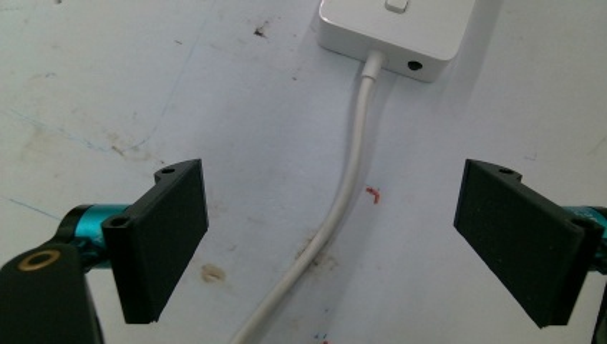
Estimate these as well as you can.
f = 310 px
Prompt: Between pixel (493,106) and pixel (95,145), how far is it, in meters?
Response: ~0.266 m

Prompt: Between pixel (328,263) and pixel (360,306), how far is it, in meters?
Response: ~0.031 m

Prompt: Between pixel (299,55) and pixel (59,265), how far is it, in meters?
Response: ~0.186 m

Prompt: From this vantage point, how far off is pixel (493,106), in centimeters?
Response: 20.0 cm.

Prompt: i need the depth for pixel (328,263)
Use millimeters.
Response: Estimated at 191 mm.

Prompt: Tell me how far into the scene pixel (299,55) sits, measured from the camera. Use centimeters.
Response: Its depth is about 21.2 cm.

